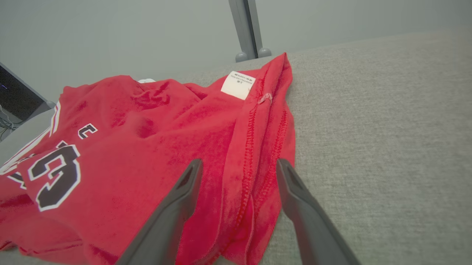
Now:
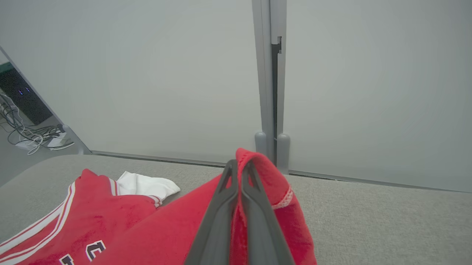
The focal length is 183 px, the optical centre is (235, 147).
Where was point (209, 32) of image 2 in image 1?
out of view
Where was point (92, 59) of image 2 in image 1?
[51, 13]
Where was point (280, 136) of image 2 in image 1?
[260, 51]
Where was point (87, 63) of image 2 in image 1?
[48, 20]
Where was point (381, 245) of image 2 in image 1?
[351, 60]
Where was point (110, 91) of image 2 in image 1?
[79, 47]
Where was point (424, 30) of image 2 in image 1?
out of view
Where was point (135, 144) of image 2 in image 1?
hidden
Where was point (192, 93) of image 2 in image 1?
[161, 23]
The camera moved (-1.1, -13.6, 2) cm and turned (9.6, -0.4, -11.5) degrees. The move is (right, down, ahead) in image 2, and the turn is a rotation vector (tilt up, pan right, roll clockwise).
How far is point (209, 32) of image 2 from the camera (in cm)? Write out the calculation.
In image 1: out of view, so can't triangulate
Depth by eye ≈ 42.5 cm
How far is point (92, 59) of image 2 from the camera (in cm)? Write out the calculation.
In image 1: (51, 13)
Lens distortion: too large to triangulate
Depth by eye ≈ 56.6 cm
